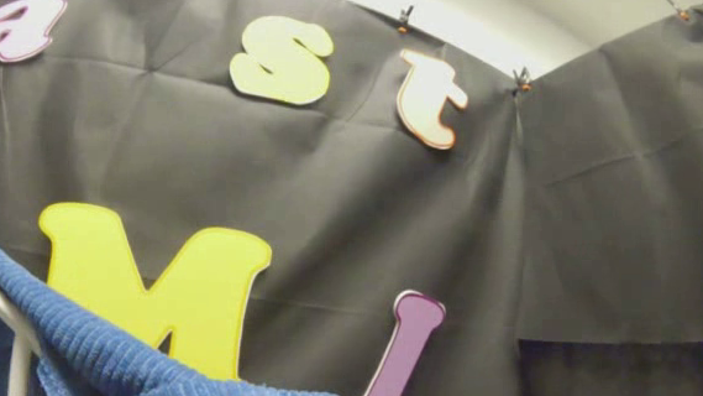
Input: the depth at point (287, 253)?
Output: 58.0 cm.
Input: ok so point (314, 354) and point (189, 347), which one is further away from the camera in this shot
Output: Point (314, 354).
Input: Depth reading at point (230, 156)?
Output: 59.2 cm.
